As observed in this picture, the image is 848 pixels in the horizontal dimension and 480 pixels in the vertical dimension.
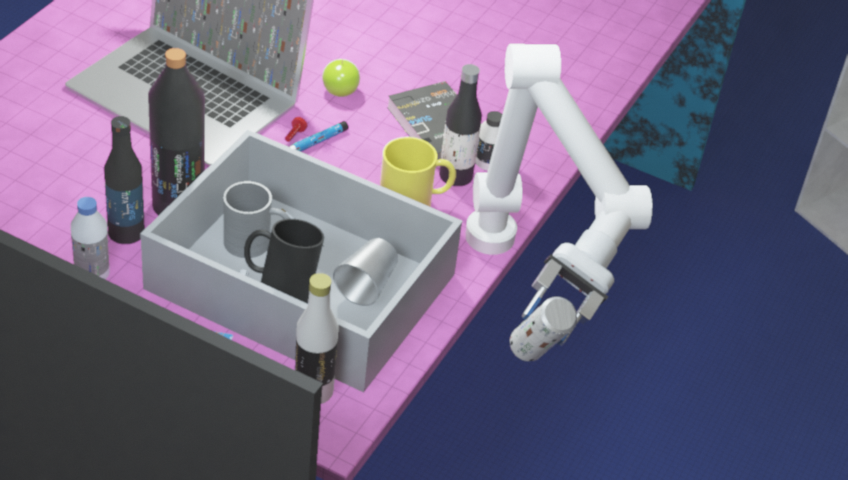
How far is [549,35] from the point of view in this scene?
308.4cm

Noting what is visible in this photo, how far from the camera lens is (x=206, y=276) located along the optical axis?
239.1 cm

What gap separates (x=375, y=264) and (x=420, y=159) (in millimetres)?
277

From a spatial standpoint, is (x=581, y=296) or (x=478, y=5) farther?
(x=581, y=296)

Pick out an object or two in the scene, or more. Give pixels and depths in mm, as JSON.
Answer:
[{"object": "mug", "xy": [413, 169], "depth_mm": 2691}]

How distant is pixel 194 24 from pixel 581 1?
2.599ft

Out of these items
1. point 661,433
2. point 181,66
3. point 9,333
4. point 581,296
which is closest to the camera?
point 9,333

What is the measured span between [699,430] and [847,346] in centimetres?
46.8

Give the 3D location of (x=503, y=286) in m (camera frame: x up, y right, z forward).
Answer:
(-0.107, 0.183, 3.649)

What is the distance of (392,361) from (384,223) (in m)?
0.257

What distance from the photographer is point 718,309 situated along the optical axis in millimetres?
3658

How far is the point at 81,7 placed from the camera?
118.59 inches

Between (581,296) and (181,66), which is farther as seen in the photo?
(581,296)

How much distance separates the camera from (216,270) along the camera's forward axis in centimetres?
237.1

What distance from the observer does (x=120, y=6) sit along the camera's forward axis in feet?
9.927

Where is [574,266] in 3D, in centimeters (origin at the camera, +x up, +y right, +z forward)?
(-3.8, 21.4, 224.8)

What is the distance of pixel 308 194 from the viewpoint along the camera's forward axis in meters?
2.615

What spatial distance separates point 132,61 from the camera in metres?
2.885
